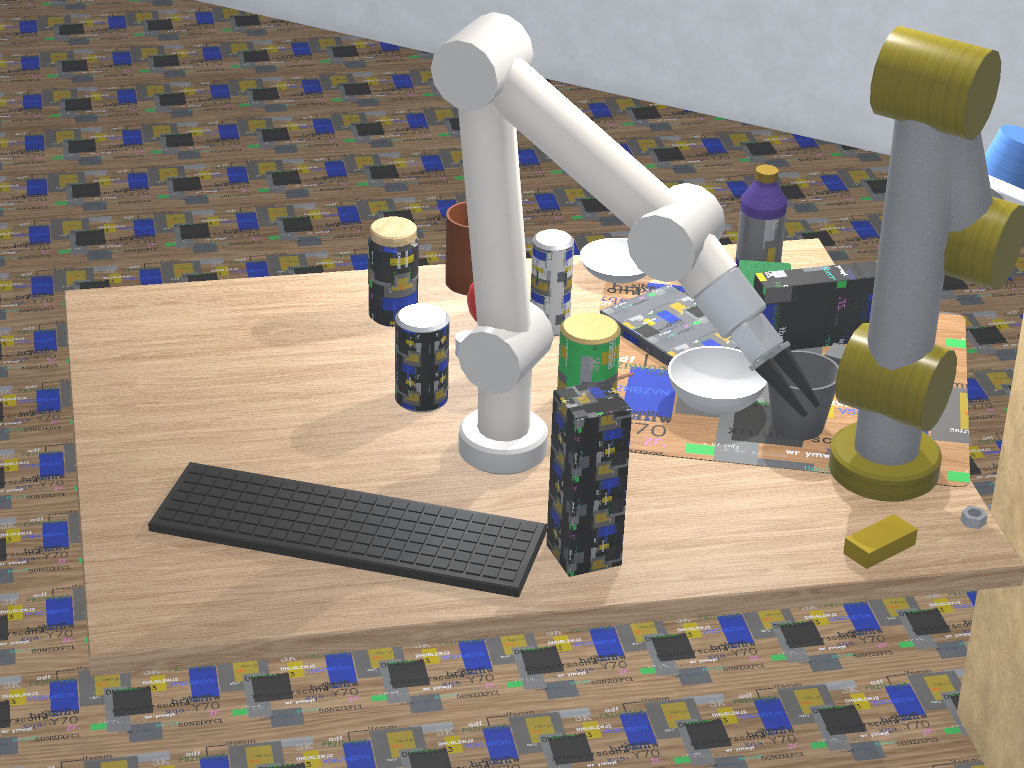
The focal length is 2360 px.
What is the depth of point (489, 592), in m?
2.60
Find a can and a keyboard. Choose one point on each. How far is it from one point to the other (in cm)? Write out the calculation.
Can: at (588, 350), depth: about 285.6 cm
Keyboard: at (351, 529), depth: about 266.7 cm
Gap in the image plane: about 34.2 cm
Depth gap = 285.6 - 266.7 = 18.9 cm
Total distance = sqrt(gap in the image plane^2 + depth gap^2) = sqrt(34.2^2 + 18.9^2) = 39.1 cm
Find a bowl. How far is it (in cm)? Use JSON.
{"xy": [715, 379], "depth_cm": 297.6}
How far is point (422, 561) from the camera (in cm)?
262.0
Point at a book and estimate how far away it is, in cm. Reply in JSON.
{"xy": [665, 323], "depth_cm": 307.3}
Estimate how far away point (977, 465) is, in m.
4.50
